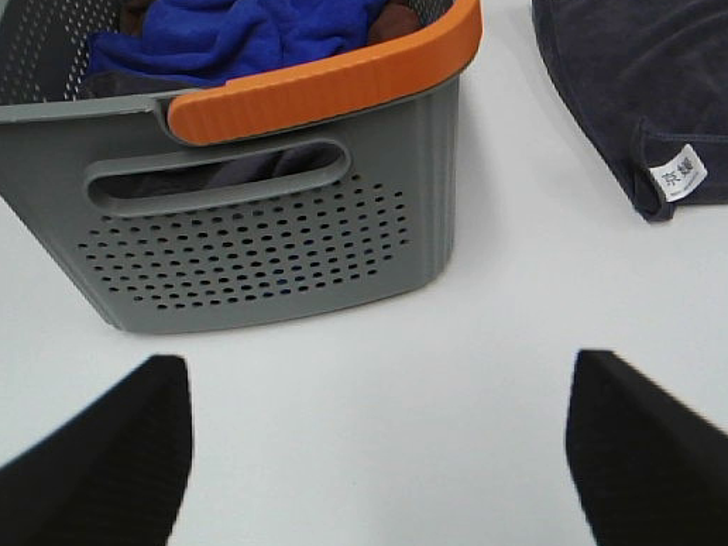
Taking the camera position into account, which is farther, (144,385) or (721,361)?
(721,361)

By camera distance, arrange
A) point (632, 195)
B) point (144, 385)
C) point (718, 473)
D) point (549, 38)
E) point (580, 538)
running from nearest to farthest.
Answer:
point (718, 473), point (144, 385), point (580, 538), point (632, 195), point (549, 38)

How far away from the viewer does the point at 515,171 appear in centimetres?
49.8

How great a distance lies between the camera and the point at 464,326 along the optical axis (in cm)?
42.6

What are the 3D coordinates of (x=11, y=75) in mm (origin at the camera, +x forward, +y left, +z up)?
(403, 204, 115)

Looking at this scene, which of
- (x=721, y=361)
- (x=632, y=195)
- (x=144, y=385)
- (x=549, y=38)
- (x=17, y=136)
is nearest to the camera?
(x=144, y=385)

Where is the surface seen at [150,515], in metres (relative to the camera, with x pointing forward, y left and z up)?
(0.105, 0.031, -0.035)

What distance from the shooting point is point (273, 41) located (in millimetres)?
492

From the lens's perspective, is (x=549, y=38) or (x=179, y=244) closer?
(x=179, y=244)

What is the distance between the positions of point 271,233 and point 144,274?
77 mm

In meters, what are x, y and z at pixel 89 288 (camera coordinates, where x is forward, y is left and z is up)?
(0.401, 0.155, -0.008)

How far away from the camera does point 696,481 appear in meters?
0.081

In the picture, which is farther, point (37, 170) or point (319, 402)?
point (319, 402)

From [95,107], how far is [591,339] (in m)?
0.294

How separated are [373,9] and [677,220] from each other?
0.263m

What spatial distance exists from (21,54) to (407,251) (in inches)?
10.28

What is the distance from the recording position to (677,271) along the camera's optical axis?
0.432 meters

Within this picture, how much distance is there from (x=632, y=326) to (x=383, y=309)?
149 mm

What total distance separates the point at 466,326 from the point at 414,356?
0.037 meters

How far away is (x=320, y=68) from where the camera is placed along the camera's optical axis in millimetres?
284

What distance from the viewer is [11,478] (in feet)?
0.270

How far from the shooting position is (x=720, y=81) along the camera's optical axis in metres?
0.524

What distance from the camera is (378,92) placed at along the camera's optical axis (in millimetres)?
297
